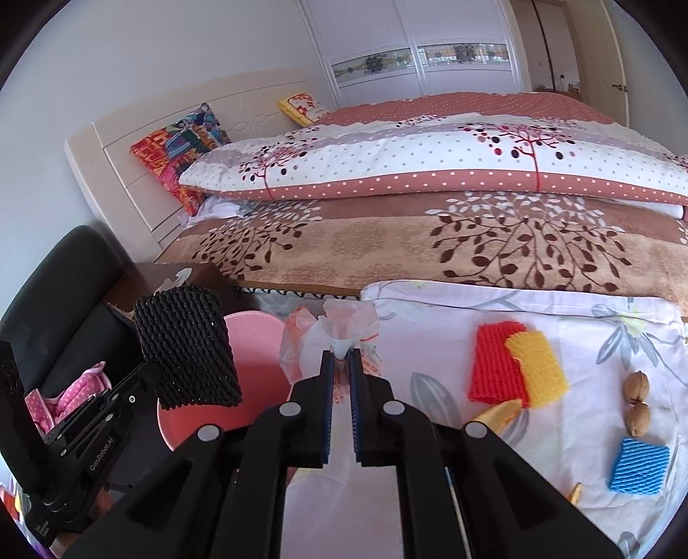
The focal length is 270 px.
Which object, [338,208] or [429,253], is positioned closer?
[429,253]

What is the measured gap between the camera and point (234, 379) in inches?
7.03

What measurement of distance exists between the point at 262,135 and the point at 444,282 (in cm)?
132.9

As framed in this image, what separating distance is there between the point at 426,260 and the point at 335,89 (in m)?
2.488

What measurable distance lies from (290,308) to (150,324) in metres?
0.364

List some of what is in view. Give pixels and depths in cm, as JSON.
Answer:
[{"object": "tabletop", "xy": [430, 391], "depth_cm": 24.3}, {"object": "plastic wrapper", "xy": [331, 336], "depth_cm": 12.2}]

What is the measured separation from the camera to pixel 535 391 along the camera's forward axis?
0.182m

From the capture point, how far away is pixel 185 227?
88.8cm

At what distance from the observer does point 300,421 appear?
0.074 metres

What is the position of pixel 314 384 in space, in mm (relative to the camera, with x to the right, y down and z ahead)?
(-10, 34, 94)

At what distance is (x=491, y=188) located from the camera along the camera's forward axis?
42.5 centimetres

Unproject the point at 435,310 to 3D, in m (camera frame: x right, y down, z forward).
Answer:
(0.112, 0.022, 0.302)

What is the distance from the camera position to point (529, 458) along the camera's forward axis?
15.5 centimetres

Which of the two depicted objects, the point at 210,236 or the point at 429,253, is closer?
the point at 429,253

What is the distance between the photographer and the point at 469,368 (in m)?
0.244

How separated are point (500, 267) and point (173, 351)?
38.4cm

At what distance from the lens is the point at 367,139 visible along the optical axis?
514 millimetres
